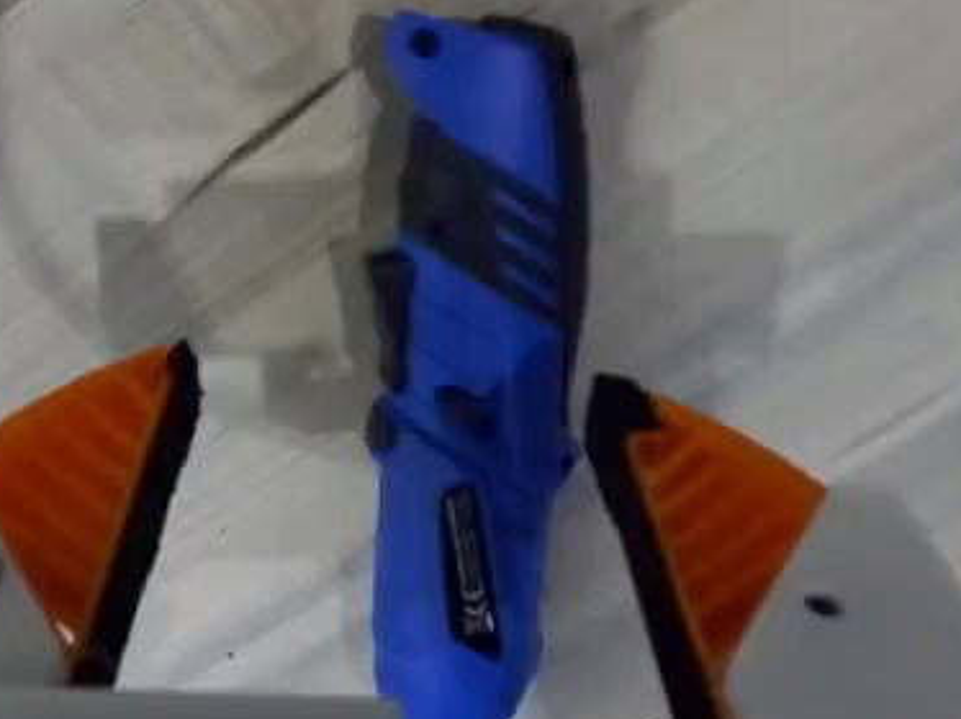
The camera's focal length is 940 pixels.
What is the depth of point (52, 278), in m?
0.247
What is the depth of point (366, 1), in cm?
23.0
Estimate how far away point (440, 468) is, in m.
0.229
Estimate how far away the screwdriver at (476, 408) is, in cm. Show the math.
Physical size ≈ 4.8 cm
Endpoints: (373, 405), (566, 411)
Size in pixels = √((566 − 373)² + (411 − 405)²) = 193 px
Depth = focal length × physical size ÷ size in pixels = 940 × 4.8 ÷ 193 = 23.4 cm
